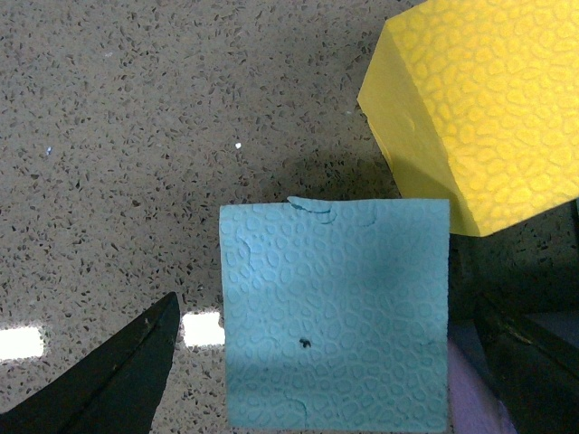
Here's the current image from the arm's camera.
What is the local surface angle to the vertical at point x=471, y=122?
~86°.
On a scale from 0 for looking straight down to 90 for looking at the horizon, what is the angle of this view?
~5°.
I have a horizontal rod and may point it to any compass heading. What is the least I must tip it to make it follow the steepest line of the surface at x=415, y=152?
~90°.
